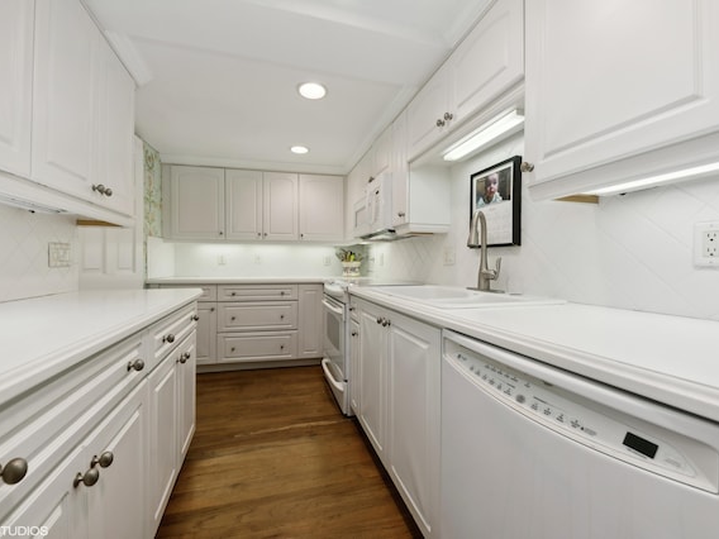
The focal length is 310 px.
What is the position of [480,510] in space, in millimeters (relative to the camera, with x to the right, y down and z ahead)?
(305, 612, 796)

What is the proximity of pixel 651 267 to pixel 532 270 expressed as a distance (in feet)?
1.52

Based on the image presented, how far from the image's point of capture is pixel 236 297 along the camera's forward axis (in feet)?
10.1

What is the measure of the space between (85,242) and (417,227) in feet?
7.16

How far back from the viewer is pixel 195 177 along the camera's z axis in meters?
3.32

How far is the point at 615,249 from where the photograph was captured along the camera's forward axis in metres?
1.11

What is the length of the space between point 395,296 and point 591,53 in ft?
3.42

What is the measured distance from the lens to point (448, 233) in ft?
6.96

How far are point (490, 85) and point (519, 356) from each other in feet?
3.56

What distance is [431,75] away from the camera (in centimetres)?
175

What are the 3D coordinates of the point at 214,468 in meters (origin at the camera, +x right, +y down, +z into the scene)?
(-0.74, 1.01, 1.56)

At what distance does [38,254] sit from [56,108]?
733 mm

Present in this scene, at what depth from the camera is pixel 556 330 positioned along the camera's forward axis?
73cm

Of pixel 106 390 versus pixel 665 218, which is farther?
pixel 665 218

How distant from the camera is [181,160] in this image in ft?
10.7

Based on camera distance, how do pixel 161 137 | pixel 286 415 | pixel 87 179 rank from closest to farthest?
pixel 87 179 < pixel 286 415 < pixel 161 137

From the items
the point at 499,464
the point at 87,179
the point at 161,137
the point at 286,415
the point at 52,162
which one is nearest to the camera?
the point at 499,464

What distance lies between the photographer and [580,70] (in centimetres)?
89

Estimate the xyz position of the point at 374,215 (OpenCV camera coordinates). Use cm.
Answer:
(11, -43, 247)

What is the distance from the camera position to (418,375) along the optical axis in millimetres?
1148

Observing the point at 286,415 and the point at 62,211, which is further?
the point at 286,415

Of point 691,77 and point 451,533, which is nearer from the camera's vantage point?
point 691,77

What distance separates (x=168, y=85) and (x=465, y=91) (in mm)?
1791
